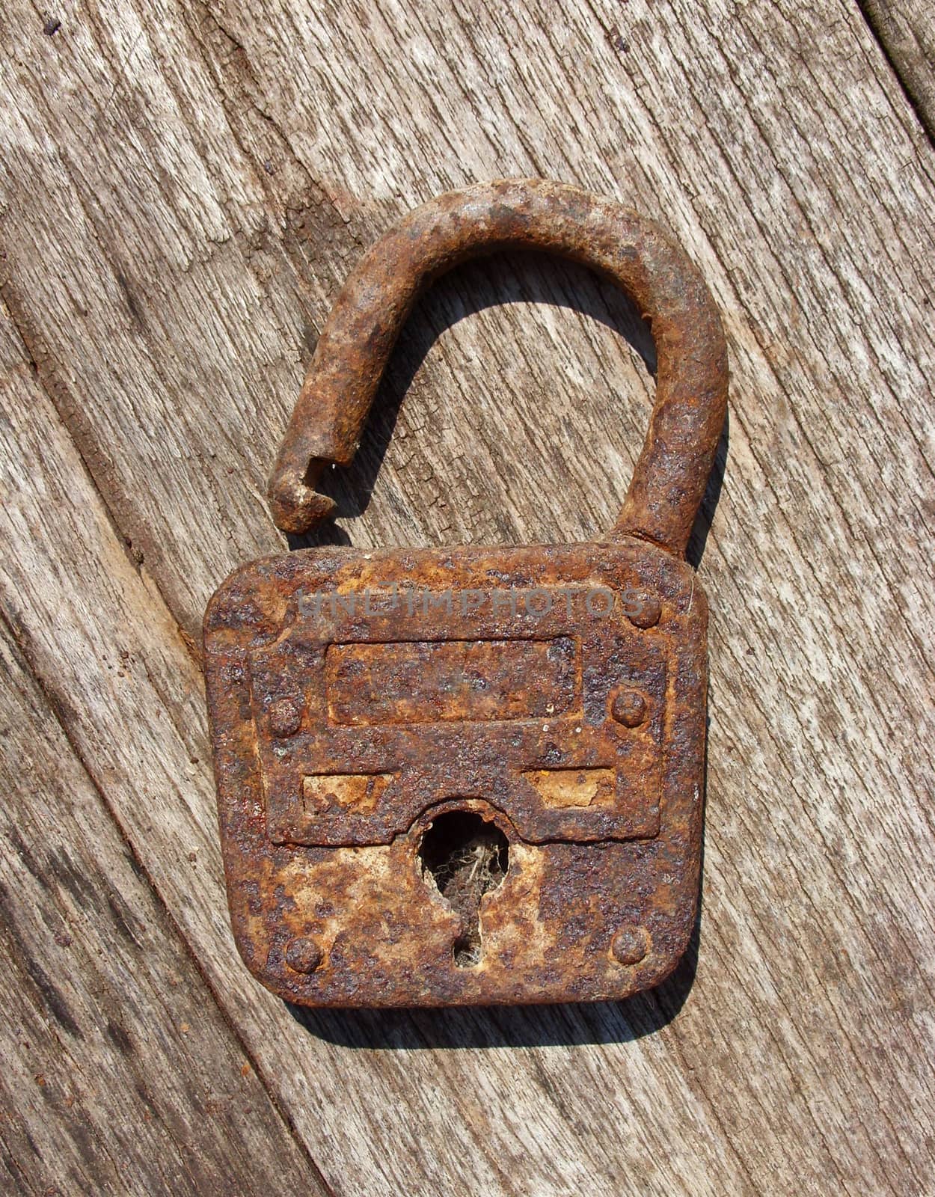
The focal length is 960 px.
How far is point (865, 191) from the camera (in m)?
0.125
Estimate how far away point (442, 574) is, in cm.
11.2
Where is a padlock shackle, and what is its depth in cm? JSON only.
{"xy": [496, 233], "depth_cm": 11.4}
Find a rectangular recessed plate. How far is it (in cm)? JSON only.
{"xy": [449, 681], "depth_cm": 11.4}
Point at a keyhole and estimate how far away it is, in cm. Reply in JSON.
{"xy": [464, 871], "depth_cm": 12.4}
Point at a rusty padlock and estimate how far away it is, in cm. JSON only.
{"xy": [474, 676], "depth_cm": 11.4}
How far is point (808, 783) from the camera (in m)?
0.133
